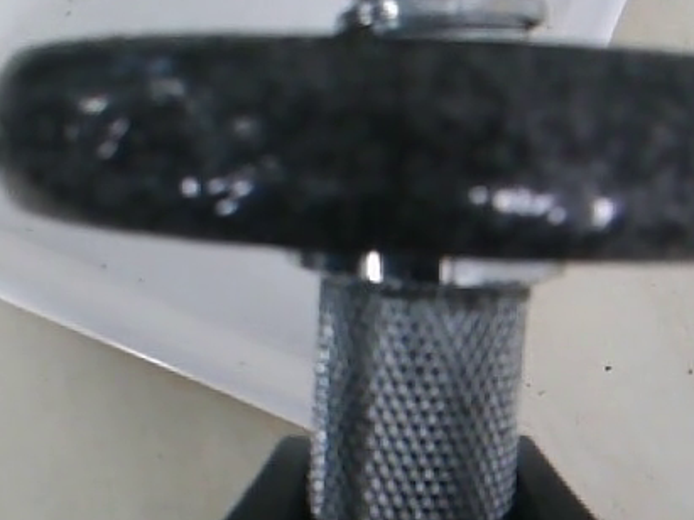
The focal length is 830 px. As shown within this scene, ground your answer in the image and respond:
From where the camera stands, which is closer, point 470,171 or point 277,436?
point 470,171

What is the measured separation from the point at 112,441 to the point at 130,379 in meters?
0.018

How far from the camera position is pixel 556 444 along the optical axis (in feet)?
0.740

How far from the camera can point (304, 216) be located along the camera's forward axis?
6.3 cm

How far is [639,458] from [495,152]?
0.191 m

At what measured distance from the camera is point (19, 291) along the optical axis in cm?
24.9

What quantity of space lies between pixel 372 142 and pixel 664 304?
20.6 centimetres

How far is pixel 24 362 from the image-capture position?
9.47 inches

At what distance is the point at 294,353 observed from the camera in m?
0.238

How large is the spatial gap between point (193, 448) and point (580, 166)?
0.187 m

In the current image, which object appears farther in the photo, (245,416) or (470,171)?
(245,416)

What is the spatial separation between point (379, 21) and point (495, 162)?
34 mm

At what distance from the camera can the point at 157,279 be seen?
0.249 metres

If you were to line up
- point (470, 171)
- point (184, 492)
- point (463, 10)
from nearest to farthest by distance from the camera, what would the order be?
point (470, 171) → point (463, 10) → point (184, 492)

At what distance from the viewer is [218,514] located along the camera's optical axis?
221 mm

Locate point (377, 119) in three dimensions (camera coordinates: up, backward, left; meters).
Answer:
(0.010, -0.061, -0.002)

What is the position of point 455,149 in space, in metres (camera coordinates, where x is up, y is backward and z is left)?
(0.008, -0.060, -0.008)

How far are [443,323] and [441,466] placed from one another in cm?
1.6

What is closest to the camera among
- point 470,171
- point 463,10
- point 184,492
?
point 470,171

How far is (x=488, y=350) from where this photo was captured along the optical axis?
87mm

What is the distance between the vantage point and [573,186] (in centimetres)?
6.0

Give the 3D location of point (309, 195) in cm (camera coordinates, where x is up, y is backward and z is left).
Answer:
(0.5, -6.2, 0.3)

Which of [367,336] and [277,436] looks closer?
[367,336]
